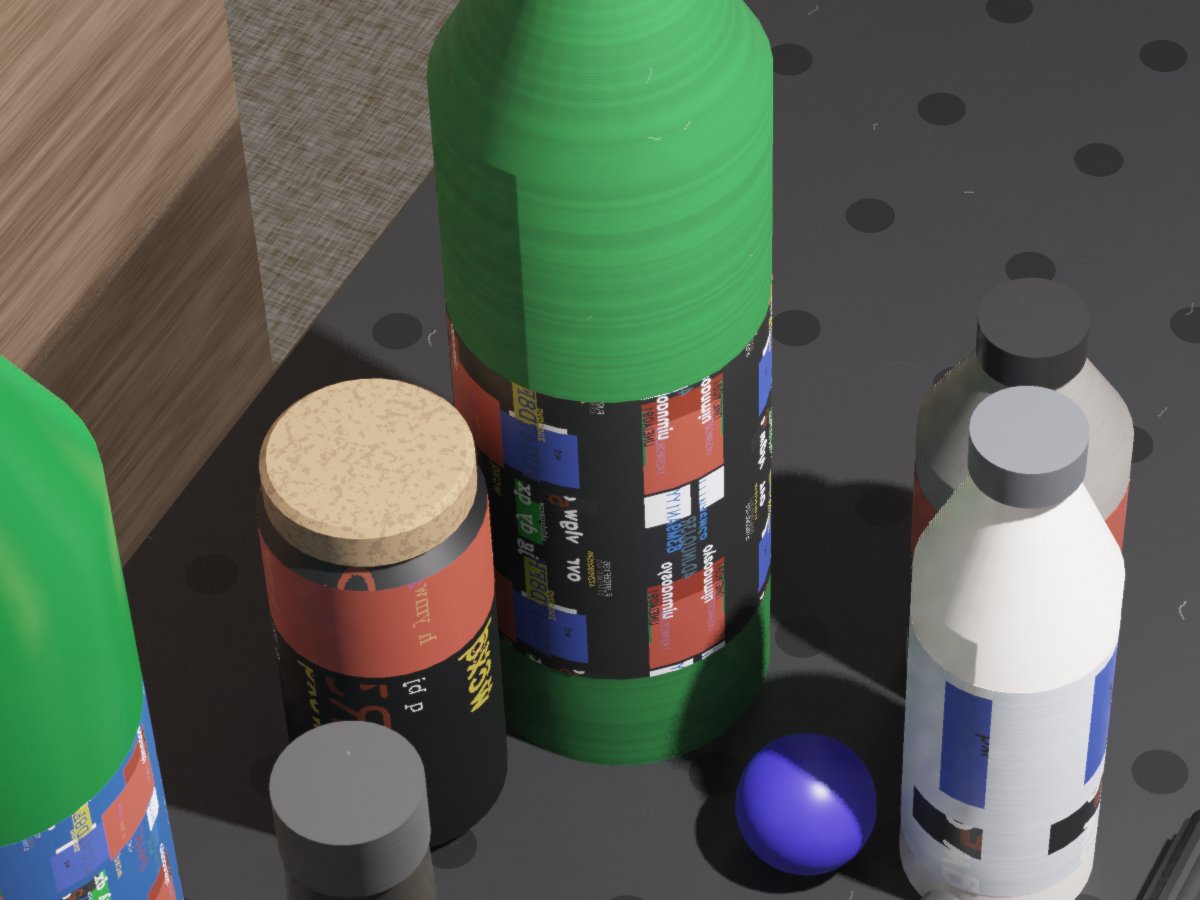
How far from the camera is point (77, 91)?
1796mm

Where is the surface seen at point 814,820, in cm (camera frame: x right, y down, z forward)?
(5.9, 10.2, 106.5)

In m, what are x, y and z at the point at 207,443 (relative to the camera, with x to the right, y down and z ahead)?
(-0.209, -0.003, 2.051)

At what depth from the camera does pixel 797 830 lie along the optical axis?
3.497 ft

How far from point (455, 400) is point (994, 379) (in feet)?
0.48

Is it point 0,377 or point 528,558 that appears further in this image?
point 528,558

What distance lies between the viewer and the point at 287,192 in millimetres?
2631

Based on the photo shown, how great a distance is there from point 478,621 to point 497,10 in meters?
0.18

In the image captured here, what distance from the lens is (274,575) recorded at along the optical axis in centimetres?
102.7

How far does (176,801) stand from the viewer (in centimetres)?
111.7

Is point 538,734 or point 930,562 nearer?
point 930,562

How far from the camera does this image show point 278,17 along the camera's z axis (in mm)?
2752

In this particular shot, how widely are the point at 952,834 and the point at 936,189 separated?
295mm

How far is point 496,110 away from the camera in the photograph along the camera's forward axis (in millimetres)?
951

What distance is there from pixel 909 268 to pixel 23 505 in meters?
0.46

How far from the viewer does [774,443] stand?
1.20m

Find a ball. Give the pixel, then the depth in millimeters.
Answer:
[806, 804], 1065 millimeters

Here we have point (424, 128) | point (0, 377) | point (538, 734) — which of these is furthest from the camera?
point (424, 128)
